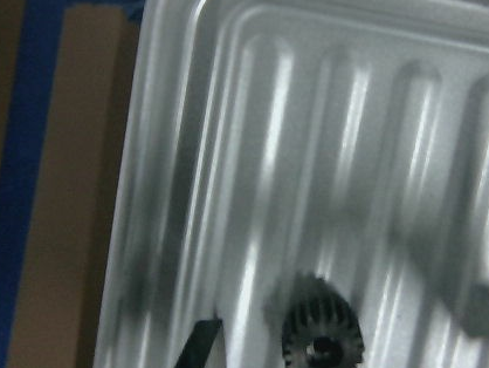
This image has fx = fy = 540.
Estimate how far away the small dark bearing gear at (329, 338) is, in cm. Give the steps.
Real size ≈ 2.1 cm
Edges: (284, 361), (358, 324)
Apparent size = sqrt((358 - 284)^2 + (361 - 324)^2) = 83 px
Depth = focal length * real size / apparent size = 540 * 2.1 / 83 = 13.7 cm
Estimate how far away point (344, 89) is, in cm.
14.3
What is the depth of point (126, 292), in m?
0.144
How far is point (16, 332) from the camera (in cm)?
14.9
